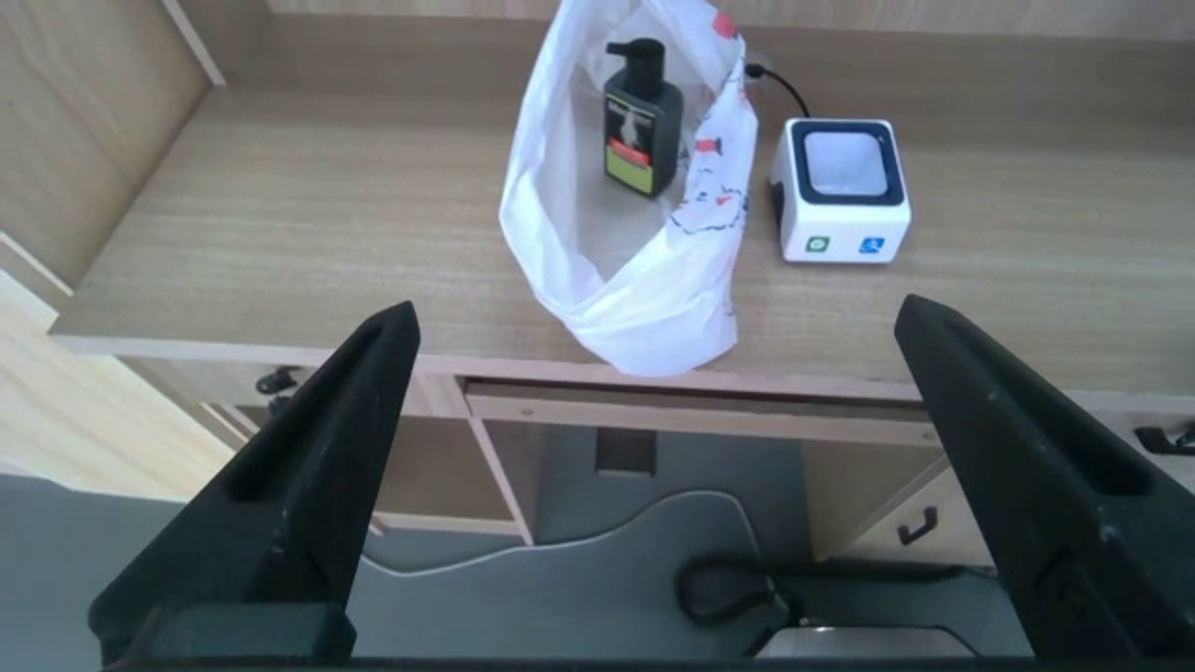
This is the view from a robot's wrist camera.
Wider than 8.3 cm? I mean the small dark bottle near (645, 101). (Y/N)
N
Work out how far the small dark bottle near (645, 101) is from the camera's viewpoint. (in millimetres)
496 mm
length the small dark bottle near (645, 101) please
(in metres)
0.131 m
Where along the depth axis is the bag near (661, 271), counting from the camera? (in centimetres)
39.6 cm
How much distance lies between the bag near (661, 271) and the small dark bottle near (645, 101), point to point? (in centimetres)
18.0 cm
